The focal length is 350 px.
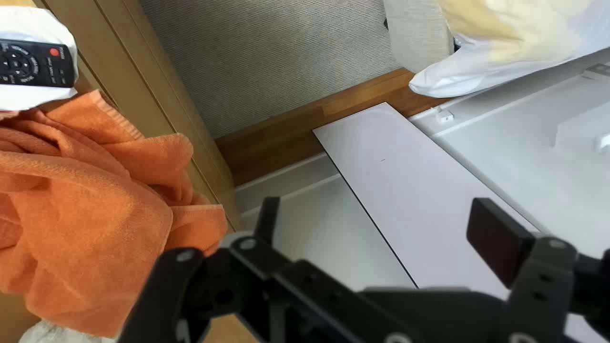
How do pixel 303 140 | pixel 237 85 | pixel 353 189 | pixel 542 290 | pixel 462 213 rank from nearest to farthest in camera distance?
pixel 542 290 → pixel 462 213 → pixel 353 189 → pixel 237 85 → pixel 303 140

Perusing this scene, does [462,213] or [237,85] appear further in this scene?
[237,85]

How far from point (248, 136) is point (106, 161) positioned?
839mm

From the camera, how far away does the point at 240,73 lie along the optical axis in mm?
1182

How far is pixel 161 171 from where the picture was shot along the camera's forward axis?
48.0cm

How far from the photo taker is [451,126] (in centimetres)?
119.5

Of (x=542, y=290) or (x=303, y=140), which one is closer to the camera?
(x=542, y=290)

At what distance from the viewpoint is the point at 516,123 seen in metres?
1.09

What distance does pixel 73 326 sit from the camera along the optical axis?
17.91 inches

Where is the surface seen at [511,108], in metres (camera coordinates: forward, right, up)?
(1.156, 0.674, 0.212)

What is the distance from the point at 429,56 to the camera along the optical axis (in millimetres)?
975

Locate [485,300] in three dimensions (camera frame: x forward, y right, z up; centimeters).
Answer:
(9.2, 4.7, -3.4)

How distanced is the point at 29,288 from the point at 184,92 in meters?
0.77

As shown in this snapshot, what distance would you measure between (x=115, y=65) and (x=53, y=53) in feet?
0.60

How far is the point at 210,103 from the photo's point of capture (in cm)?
120.5

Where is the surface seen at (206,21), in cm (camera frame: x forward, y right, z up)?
(107.7, -31.2, 46.8)

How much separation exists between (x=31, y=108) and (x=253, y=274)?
445mm

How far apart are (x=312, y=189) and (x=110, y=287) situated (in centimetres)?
74.4

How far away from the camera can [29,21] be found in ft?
1.23

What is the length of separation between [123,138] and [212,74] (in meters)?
0.77

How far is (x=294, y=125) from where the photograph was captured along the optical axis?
128.2cm

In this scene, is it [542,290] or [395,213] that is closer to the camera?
[542,290]

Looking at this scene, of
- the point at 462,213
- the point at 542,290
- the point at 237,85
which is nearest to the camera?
the point at 542,290
